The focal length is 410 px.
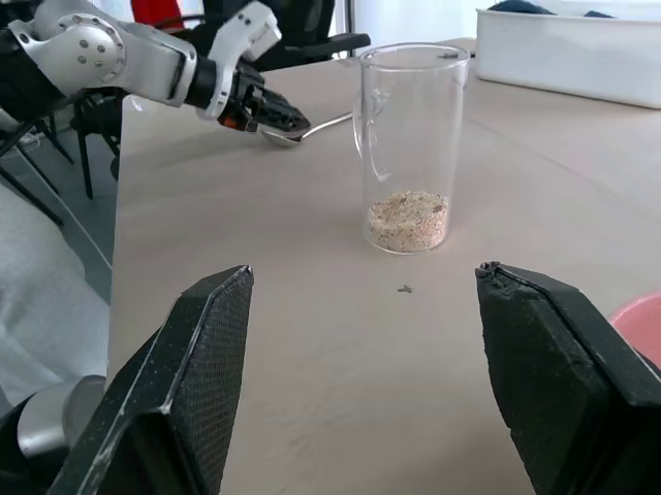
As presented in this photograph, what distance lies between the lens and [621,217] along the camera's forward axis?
11.14 inches

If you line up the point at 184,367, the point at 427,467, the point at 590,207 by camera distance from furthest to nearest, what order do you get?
the point at 590,207 → the point at 427,467 → the point at 184,367

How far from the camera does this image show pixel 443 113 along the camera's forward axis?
0.23 m

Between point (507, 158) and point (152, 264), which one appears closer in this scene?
point (152, 264)

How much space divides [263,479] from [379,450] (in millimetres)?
49

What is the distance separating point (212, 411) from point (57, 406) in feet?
1.21

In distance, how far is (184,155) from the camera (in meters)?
0.44

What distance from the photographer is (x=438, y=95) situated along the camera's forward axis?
0.22 metres

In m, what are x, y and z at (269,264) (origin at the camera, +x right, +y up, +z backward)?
(-0.039, -0.011, -0.279)

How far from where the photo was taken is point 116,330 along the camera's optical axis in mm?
242

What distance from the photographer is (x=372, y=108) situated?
0.23 meters

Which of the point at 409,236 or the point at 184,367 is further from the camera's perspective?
the point at 409,236

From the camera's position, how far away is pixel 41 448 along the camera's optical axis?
1.102 feet

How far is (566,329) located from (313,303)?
0.612 ft

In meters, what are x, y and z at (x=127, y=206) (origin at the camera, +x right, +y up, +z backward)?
(-0.174, 0.036, -0.355)

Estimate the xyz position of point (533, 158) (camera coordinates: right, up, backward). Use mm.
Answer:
(189, 82, -369)

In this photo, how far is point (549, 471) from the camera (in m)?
0.07

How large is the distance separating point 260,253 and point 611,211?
25.3 cm

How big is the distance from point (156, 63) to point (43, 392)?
309mm

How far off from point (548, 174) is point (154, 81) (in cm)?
34.3

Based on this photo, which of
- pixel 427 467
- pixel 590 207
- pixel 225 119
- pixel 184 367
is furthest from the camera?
pixel 225 119

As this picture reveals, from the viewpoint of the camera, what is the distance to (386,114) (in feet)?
0.76

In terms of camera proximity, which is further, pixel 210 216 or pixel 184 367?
pixel 210 216
